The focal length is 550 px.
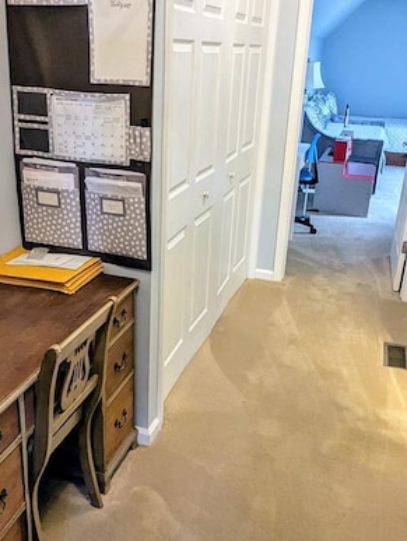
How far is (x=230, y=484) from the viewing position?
81.4 inches

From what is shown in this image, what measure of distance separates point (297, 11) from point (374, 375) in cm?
215

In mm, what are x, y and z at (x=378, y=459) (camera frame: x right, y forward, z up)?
(696, 2265, -759)

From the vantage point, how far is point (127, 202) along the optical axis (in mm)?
1912

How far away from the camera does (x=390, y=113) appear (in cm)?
935

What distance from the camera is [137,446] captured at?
2.23 m

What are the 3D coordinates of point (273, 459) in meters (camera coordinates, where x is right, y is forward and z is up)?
(0.27, 2.21, -0.75)

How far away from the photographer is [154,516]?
190cm

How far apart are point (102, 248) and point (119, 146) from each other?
0.38 meters

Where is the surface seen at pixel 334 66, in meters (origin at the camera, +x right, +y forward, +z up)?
(2.15, 9.26, 3.37)

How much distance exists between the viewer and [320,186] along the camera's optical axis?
5.53 m

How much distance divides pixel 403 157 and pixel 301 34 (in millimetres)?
5076

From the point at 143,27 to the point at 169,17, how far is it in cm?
9

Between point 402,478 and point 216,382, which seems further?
point 216,382

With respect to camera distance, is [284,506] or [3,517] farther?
[284,506]

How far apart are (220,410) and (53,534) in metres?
0.92

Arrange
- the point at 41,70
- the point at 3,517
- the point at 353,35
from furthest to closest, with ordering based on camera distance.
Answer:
the point at 353,35 > the point at 41,70 > the point at 3,517

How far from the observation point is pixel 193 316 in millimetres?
2771

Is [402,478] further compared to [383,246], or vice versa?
[383,246]

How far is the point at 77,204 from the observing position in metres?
1.98

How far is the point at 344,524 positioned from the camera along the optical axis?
193 cm

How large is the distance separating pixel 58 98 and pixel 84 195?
0.34 m

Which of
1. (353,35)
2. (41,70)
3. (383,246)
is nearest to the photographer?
(41,70)
